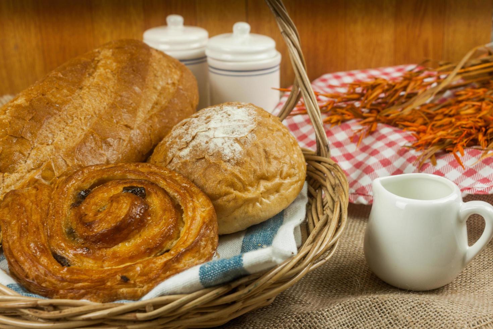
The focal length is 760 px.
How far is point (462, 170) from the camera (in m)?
0.626
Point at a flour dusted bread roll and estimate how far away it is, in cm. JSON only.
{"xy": [236, 161], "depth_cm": 55.1}
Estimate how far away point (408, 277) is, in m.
0.540
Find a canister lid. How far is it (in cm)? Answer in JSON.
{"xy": [241, 45], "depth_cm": 72.3}
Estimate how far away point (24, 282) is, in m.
0.495
